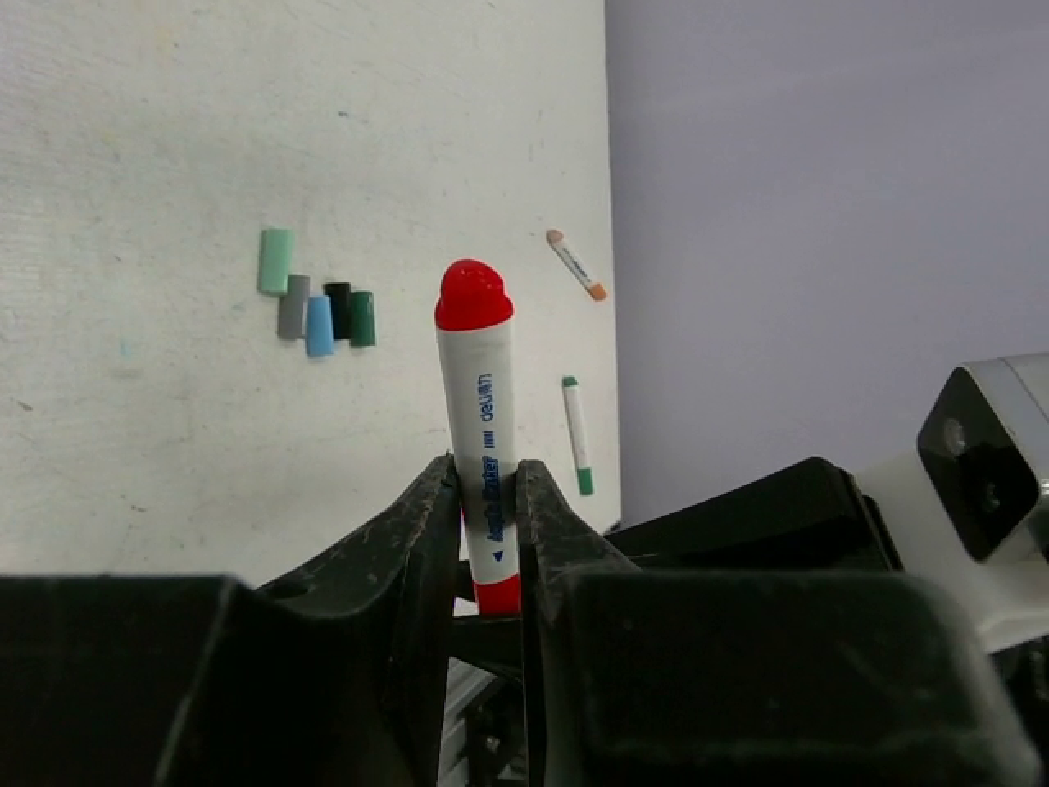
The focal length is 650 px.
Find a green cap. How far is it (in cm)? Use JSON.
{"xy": [363, 304], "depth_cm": 35.0}
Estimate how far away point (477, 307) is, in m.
0.113
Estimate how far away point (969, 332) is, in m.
0.606
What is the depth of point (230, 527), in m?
0.292
